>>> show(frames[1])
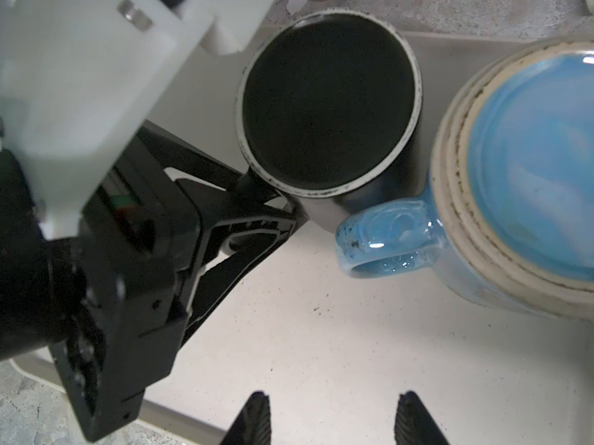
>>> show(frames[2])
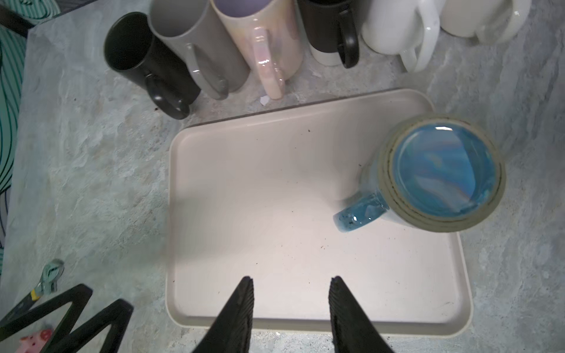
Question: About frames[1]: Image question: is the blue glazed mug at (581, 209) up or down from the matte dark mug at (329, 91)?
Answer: down

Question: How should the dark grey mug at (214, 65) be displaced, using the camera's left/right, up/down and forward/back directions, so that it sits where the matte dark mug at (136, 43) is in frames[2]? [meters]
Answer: left 0.126 metres, up 0.045 metres and forward 0.028 metres

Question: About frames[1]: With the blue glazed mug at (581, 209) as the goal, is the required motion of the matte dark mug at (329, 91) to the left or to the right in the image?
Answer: right

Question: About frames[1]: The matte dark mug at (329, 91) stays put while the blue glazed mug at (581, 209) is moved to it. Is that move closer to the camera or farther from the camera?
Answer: farther

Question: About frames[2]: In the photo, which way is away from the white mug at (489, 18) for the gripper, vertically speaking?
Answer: down

